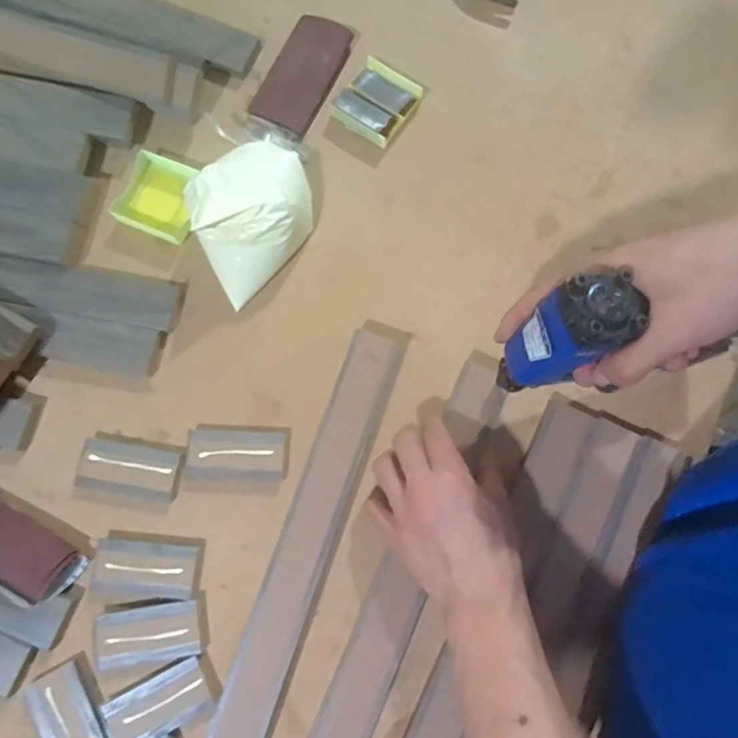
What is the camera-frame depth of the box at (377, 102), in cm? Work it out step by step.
Edge pixels: (399, 72), (354, 132)
Physical size across the view ~ 7.0 cm
Apparent size = sqrt((399 - 354)**2 + (132 - 72)**2) = 75 px
Focal length ~ 520 px
Depth = focal length * physical size / apparent size = 520 * 7.0 / 75 = 48.5 cm
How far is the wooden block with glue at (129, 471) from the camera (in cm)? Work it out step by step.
Edge pixels: (79, 458), (180, 477)
Physical size across the view ~ 8.5 cm
Apparent size = sqrt((180 - 79)**2 + (477 - 458)**2) = 103 px
Depth = focal length * physical size / apparent size = 520 * 8.5 / 103 = 42.9 cm
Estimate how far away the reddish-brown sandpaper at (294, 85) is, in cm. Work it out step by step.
Edge pixels: (333, 20), (273, 124)
Physical size across the view ~ 11.2 cm
Apparent size = sqrt((333 - 273)**2 + (124 - 20)**2) = 120 px
Depth = focal length * physical size / apparent size = 520 * 11.2 / 120 = 48.5 cm
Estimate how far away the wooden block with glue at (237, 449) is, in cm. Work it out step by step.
Edge pixels: (186, 451), (288, 455)
Physical size across the view ~ 8.5 cm
Apparent size = sqrt((288 - 186)**2 + (455 - 451)**2) = 102 px
Depth = focal length * physical size / apparent size = 520 * 8.5 / 102 = 43.3 cm
